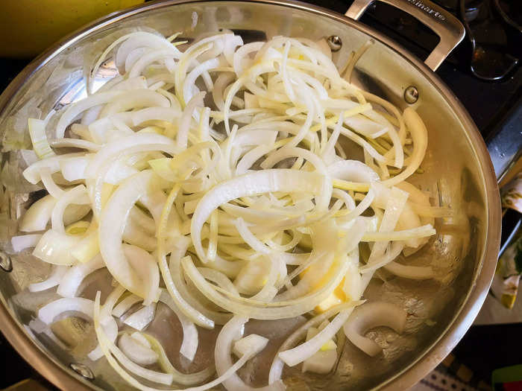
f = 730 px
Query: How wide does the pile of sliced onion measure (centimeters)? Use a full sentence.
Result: The real-world width of the pile of sliced onion is close to 25 cm.
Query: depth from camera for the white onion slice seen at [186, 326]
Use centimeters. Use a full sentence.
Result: The camera sees the white onion slice seen at [186, 326] at a depth of 41 cm.
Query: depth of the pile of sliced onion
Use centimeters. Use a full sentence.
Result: The camera sees the pile of sliced onion at a depth of 42 cm.
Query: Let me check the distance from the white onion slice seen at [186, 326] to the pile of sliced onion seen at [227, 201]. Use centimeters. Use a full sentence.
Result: The Euclidean distance from the white onion slice seen at [186, 326] to the pile of sliced onion seen at [227, 201] measures 7 cm.
